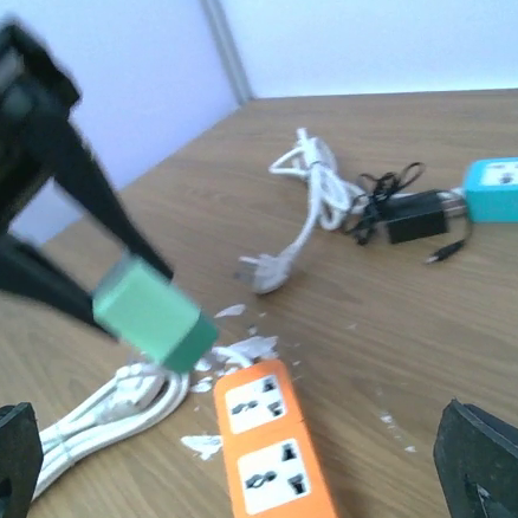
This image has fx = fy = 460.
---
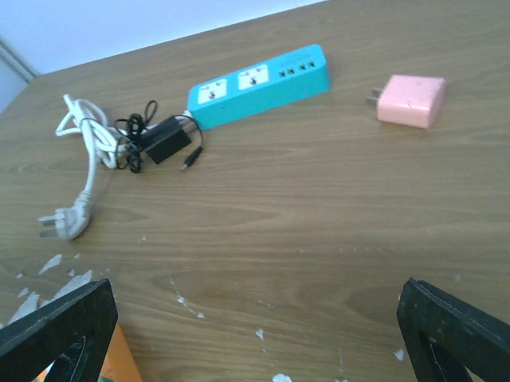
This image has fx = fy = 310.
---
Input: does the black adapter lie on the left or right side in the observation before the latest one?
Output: right
